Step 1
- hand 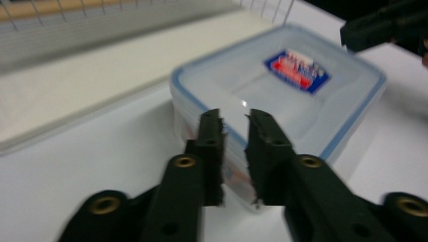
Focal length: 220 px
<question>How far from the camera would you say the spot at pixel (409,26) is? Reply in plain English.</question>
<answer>Around 21.4 centimeters.</answer>
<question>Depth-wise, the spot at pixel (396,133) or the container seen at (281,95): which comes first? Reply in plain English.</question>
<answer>That would be the container seen at (281,95).</answer>
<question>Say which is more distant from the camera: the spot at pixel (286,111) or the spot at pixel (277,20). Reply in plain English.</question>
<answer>The more distant is the spot at pixel (277,20).</answer>
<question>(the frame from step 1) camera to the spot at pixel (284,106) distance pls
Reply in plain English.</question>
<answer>It's about 15.6 centimeters away.</answer>
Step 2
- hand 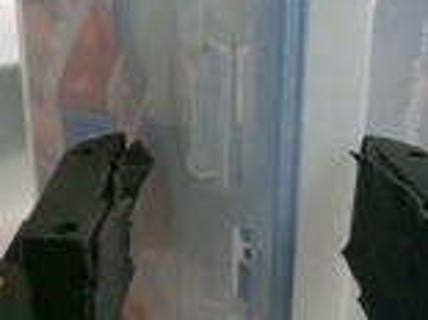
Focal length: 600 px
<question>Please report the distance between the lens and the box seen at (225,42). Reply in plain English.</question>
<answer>I'd estimate 9.1 centimeters.</answer>
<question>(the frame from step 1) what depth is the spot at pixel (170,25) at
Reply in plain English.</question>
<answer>31.1 centimeters.</answer>
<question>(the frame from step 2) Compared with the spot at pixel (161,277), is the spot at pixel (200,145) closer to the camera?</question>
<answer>Yep</answer>
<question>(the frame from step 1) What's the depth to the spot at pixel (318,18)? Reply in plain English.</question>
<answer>The camera is 46.2 centimeters from the spot at pixel (318,18).</answer>
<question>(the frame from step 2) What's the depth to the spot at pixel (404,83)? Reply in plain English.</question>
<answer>About 16.5 centimeters from the camera.</answer>
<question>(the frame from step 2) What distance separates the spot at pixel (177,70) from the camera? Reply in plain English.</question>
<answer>Depth: 10.0 centimeters.</answer>
